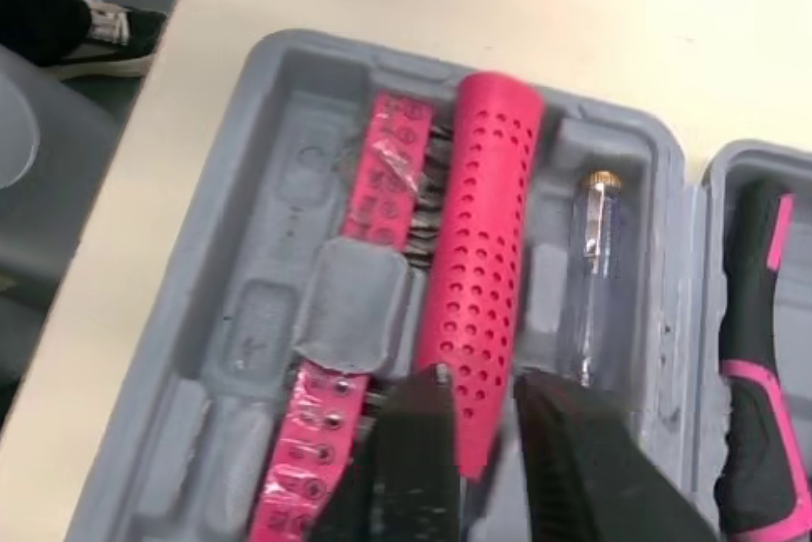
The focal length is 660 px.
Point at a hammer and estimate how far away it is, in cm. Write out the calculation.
Location: (476, 250)
Endpoints: (431, 269), (519, 283)
Size in the image = √((519 − 431)² + (283 − 269)²) = 89 px
Real size ≈ 2.2 cm
Distance = focal length × real size ÷ size in the image = 660 × 2.2 ÷ 89 = 16.3 cm
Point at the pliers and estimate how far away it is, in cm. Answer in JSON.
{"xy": [761, 441], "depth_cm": 15.3}
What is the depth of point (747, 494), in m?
0.150
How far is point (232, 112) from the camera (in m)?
0.164
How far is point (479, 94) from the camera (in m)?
0.166
